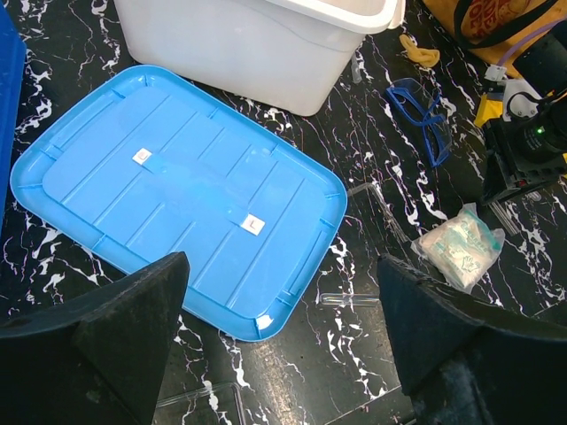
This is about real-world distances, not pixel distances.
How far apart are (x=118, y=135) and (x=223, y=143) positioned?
12.5 centimetres

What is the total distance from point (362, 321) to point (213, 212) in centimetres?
21.6

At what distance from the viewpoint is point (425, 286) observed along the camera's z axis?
10.2 centimetres

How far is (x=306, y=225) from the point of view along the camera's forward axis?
0.425 metres

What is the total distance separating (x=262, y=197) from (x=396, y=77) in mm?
344

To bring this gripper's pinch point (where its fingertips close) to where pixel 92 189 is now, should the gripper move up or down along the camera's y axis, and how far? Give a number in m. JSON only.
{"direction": "up", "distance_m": 0.048}

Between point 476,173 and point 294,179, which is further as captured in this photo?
point 476,173

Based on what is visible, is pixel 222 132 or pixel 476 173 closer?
pixel 222 132

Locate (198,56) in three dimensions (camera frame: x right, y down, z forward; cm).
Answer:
(-10.7, -20.0, 42.9)

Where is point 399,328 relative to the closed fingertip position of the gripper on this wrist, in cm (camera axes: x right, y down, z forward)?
(4.2, 2.0, -2.9)

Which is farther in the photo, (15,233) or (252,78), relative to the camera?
(252,78)

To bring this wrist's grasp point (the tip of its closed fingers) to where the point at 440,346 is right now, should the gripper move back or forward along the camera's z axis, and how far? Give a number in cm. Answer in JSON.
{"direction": "back", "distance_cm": 6.1}

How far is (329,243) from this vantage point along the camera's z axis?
413mm

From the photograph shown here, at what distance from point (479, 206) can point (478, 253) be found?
109mm

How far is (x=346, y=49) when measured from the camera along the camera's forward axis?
1.246 feet

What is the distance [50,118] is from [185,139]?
0.159 meters

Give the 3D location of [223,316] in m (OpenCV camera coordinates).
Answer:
(-0.064, 0.106, 0.362)

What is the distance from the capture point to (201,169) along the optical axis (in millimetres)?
421

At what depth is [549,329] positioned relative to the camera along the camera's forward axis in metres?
0.069

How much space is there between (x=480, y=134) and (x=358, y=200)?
0.933 feet

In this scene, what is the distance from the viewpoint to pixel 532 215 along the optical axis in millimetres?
538

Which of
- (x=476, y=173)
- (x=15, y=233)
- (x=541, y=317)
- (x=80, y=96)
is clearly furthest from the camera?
(x=476, y=173)

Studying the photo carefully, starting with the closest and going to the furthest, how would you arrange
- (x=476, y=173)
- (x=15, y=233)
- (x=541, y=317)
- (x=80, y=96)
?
(x=15, y=233) < (x=80, y=96) < (x=541, y=317) < (x=476, y=173)

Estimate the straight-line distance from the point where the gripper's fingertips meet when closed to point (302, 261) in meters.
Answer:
0.262

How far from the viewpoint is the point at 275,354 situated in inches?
14.48

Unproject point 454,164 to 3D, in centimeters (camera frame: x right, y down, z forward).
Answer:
(26.7, -8.1, 53.9)

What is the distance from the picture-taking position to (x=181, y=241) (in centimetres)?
38.2
